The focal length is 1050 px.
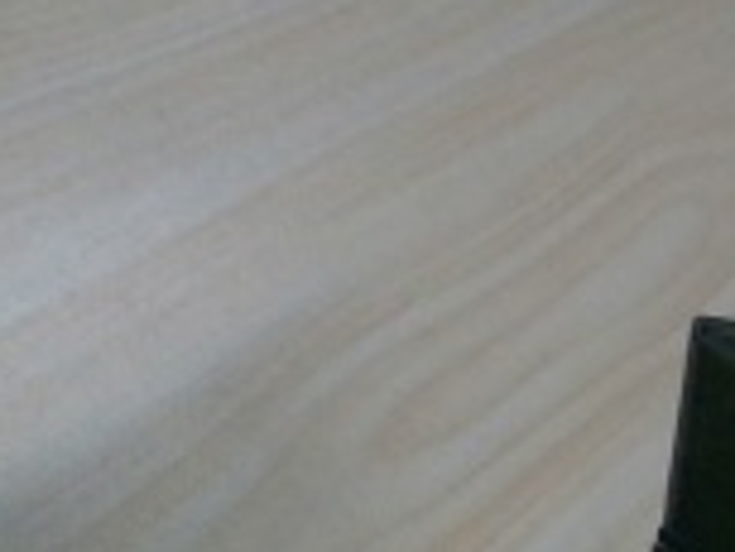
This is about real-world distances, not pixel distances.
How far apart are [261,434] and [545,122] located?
10.0 cm

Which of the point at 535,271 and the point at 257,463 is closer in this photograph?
the point at 257,463

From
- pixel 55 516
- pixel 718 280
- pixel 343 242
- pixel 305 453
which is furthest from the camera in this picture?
pixel 718 280

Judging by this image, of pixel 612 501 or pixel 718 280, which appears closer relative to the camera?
pixel 612 501

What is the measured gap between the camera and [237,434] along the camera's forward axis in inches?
5.71

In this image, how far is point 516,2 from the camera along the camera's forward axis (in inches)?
9.16

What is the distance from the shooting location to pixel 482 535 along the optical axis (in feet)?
0.518

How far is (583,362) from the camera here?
0.187 meters

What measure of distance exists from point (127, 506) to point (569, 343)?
8.8cm

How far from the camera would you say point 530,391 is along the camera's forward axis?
0.177 meters

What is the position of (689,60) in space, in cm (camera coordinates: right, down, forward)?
(7.3, -5.0, 25.5)

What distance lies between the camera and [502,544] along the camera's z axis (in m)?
0.159

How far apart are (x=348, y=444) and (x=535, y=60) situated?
0.349 feet

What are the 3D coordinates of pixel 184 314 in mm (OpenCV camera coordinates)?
(-27, 6, 150)

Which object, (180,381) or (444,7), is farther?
(444,7)

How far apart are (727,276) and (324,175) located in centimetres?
9.1

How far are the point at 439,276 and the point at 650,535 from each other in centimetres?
5.4

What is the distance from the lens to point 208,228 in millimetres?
160

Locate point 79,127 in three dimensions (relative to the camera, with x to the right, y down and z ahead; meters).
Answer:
(-0.045, -0.023, 0.158)

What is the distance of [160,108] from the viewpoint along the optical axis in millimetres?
168

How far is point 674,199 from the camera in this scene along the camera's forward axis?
225mm

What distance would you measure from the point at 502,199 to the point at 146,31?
0.071 m

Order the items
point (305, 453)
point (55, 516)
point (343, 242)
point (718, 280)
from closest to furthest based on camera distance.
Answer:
point (55, 516) < point (305, 453) < point (343, 242) < point (718, 280)
